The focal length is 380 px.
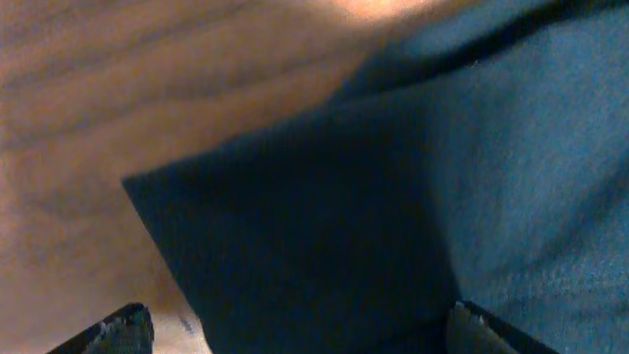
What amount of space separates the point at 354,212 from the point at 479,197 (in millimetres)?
35

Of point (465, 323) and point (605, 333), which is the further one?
point (605, 333)

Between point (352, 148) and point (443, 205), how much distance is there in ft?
0.100

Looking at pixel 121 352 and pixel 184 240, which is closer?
pixel 121 352

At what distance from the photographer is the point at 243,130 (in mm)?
98

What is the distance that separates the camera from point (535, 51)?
0.335ft

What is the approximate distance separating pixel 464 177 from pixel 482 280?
0.101ft

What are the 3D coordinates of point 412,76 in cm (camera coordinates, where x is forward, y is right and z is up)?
(10.2, 2.6, 2.7)

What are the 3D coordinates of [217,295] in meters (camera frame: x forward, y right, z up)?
(0.101, -0.027, -0.033)

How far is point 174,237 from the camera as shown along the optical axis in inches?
3.89

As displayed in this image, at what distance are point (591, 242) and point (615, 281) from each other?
15 millimetres

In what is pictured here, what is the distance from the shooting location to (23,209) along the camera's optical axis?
9.3cm

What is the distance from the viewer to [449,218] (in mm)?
106

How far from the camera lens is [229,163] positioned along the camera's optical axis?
98 millimetres

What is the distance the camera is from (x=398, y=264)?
106 millimetres

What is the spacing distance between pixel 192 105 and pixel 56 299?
0.063 m

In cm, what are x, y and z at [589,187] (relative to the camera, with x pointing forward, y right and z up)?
(10.9, 7.8, -0.3)

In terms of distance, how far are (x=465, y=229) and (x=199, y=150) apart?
0.076m

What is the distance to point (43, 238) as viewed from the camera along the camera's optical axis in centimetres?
9.4

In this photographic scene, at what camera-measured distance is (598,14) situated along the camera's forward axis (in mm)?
104
